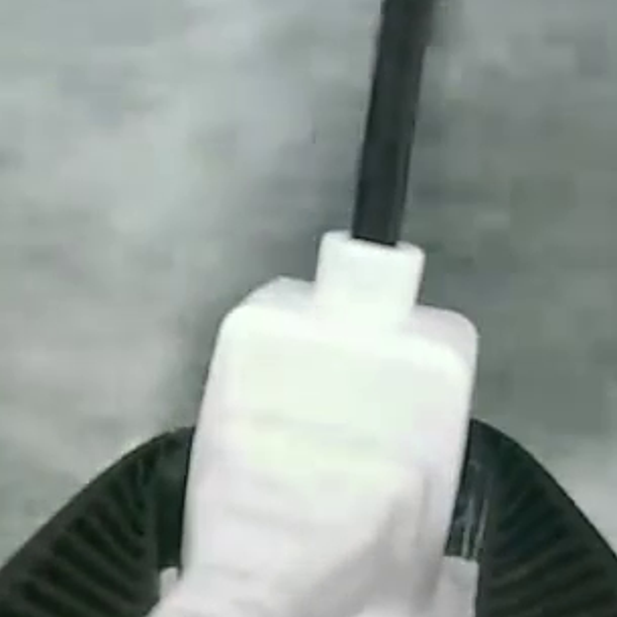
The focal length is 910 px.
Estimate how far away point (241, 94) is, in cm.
10.9
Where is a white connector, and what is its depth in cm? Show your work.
Position in the image: (328, 456)
Edge pixels: (190, 464), (449, 519)
Apparent span = √((449 - 190)² + (519 - 464)²) = 265 px
Actual span ≈ 3.1 cm
Depth = focal length × actual span / apparent span = 910 × 3.1 / 265 = 10.6 cm
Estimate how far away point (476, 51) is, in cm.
10.6
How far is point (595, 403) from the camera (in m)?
0.124
